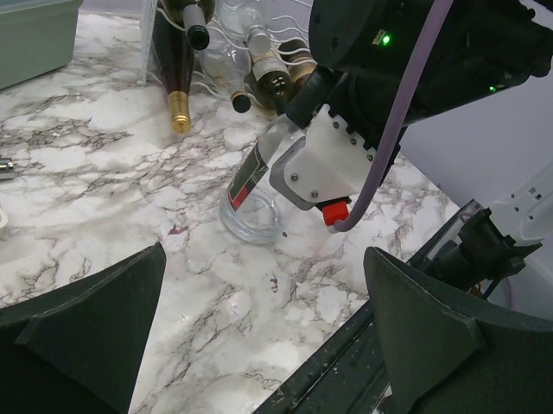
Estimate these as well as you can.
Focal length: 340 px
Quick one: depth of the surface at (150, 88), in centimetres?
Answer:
Approximately 56.0 centimetres.
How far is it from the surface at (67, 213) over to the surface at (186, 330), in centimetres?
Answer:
Approximately 18.2 centimetres.
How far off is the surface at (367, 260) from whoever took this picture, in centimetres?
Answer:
About 14.8 centimetres.
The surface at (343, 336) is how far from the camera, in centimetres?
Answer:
Roughly 41.1 centimetres from the viewpoint.
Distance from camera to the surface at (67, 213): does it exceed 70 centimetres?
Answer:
no
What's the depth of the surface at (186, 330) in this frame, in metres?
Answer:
I'd say 0.338 metres.
